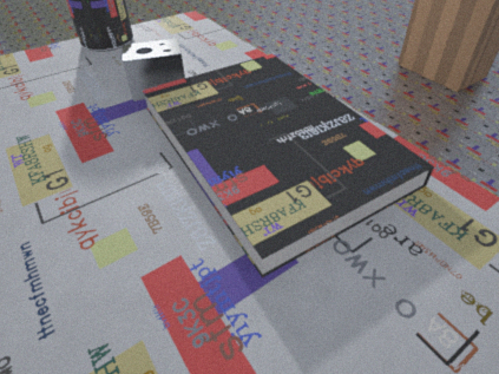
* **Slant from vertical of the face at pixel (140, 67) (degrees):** 0
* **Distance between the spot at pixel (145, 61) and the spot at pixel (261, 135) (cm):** 16
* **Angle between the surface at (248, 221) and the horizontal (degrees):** 0
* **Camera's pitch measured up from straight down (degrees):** 44
